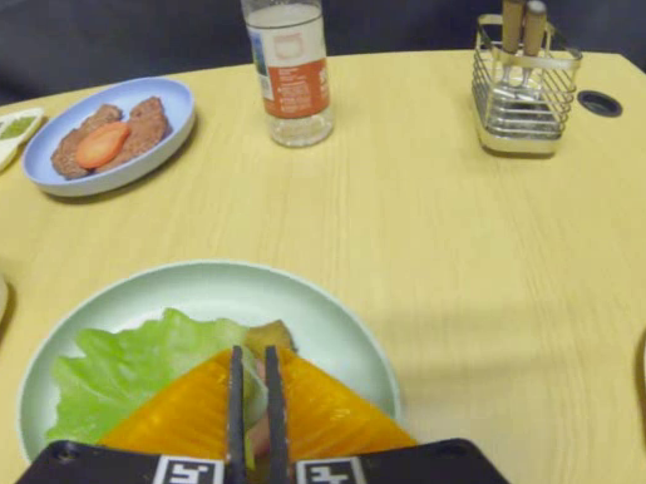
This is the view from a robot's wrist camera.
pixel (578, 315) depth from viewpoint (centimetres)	21.2
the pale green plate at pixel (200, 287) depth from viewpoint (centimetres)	24.5
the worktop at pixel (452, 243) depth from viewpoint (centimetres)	26.9
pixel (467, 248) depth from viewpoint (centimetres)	26.4
